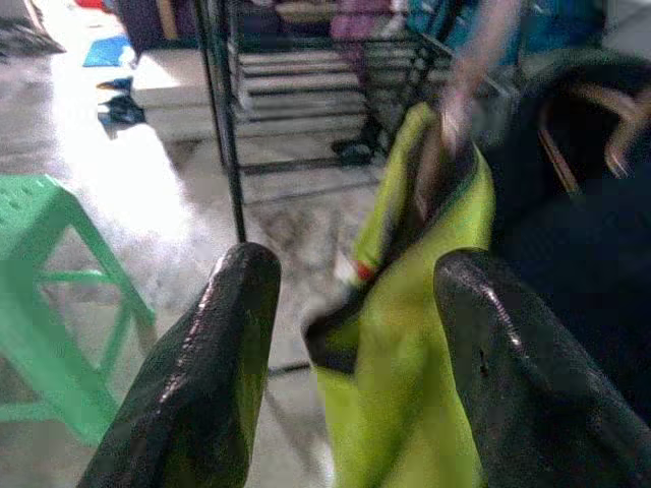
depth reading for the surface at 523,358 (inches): 2.4
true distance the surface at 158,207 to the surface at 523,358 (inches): 50.8
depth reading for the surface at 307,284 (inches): 41.2
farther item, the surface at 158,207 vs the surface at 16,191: surface at 158,207
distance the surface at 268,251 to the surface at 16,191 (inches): 29.5
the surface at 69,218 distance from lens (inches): 27.7
